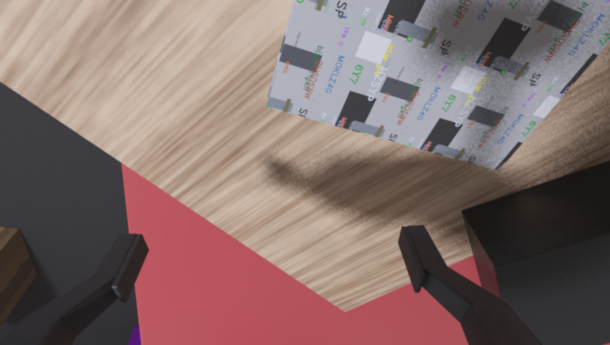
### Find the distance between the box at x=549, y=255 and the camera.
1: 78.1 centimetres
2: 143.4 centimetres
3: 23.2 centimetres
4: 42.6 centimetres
3

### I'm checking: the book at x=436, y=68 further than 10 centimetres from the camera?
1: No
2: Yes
2

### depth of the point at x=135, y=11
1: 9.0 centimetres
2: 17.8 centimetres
2

